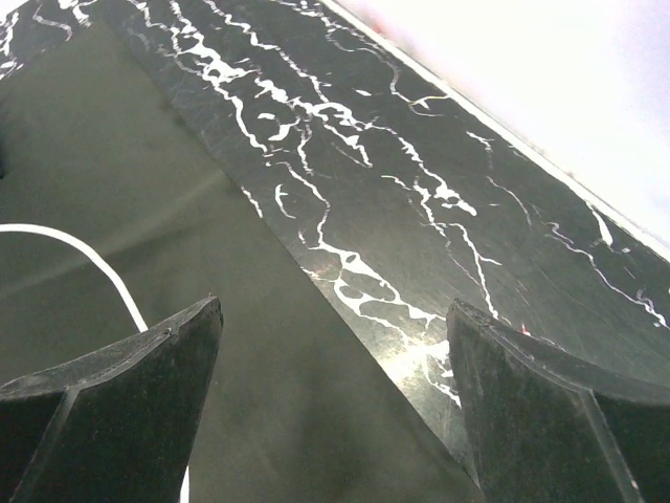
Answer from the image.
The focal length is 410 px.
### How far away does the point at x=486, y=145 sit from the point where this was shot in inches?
roughly 9.7 inches

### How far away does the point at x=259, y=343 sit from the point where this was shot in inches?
roughly 8.9 inches

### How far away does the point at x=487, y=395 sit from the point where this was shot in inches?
roughly 4.3 inches

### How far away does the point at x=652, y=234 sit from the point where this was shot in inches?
roughly 8.2 inches

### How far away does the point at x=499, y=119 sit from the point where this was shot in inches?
roughly 10.1 inches

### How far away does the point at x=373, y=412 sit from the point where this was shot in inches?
roughly 7.9 inches

